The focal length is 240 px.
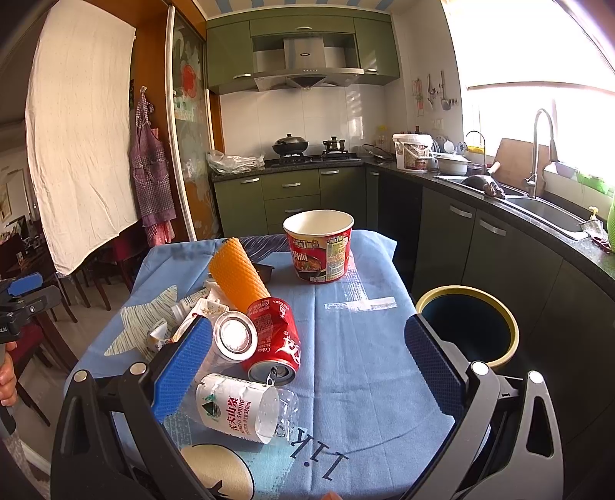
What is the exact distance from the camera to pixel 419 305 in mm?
417

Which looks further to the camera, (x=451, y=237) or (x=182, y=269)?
(x=451, y=237)

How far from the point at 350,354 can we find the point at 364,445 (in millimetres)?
130

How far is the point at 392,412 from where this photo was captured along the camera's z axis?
20.2 cm

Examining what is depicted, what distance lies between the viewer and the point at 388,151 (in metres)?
2.155

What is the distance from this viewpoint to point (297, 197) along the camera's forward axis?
1913 millimetres

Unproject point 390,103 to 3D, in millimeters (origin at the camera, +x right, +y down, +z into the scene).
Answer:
(872, -1536, 1960)

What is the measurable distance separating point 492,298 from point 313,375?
421mm

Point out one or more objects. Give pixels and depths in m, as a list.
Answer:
- red can (275, 339): 0.253 m
- counter (410, 175): 1.132 m

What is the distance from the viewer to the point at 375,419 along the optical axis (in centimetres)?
19.9

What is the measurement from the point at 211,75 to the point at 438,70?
1873 mm

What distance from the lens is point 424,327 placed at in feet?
0.292

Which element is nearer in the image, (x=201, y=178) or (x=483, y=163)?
(x=483, y=163)

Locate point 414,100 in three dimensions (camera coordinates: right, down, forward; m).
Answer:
(0.980, -1.370, 1.642)

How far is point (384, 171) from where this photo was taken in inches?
57.74

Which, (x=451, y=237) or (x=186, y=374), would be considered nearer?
(x=186, y=374)

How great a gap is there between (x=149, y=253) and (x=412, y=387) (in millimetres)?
744

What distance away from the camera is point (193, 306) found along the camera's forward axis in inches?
13.47
